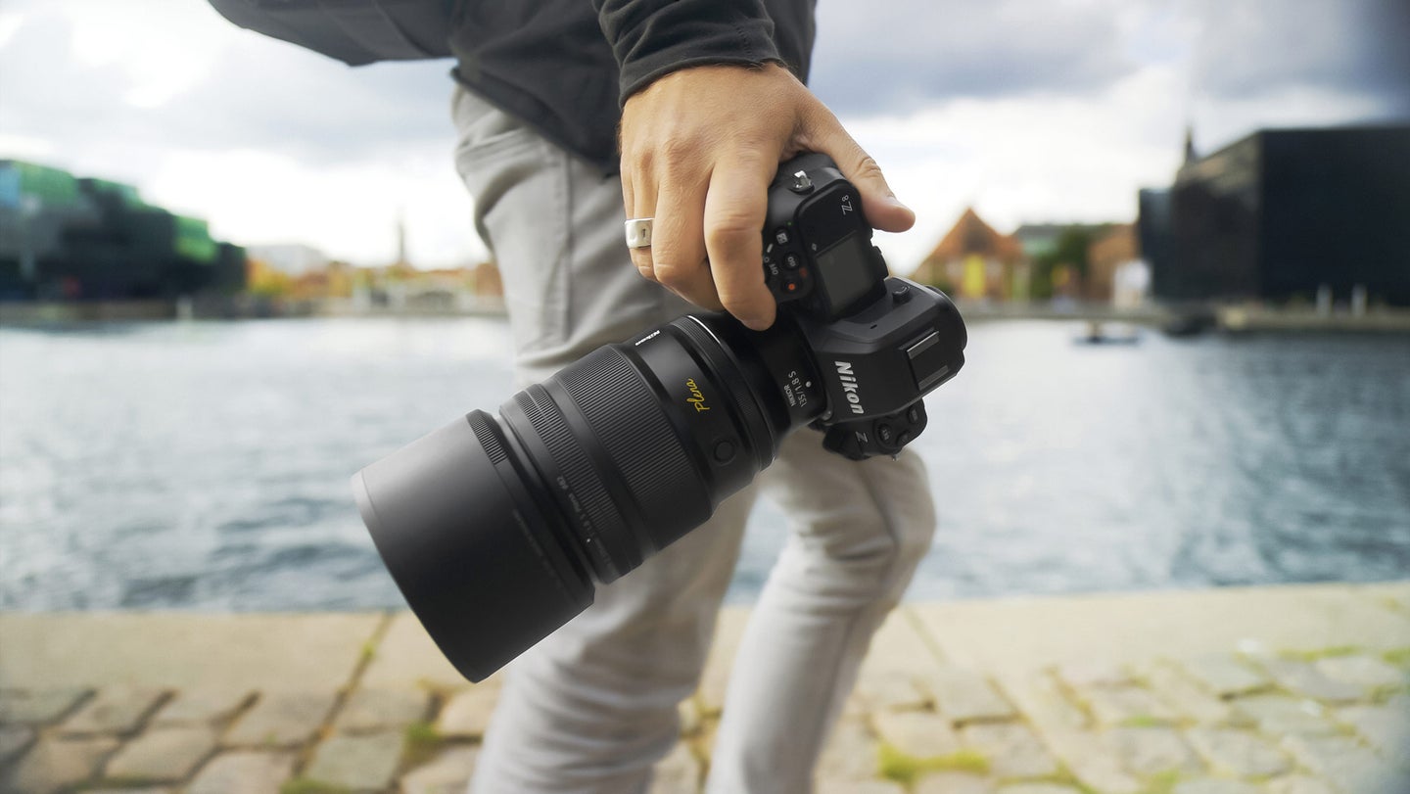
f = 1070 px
### Along its longest axis, how long is the lens focus ring @ (x=639, y=443)? (in cm) Roughly is fine.
At its longest, the lens focus ring @ (x=639, y=443) measures roughly 9 centimetres.

### From the lens focus ring @ (x=639, y=443), how far is the black telephoto lens @ (x=582, y=480)? (in cm) Roughly is fine.
The 3D distance between the lens focus ring @ (x=639, y=443) and the black telephoto lens @ (x=582, y=480) comes to 3 centimetres.

### Give the true size of the black telephoto lens along its longest axis. (in cm) Roughly is fine.
Measured end to end, the black telephoto lens is approximately 21 centimetres.

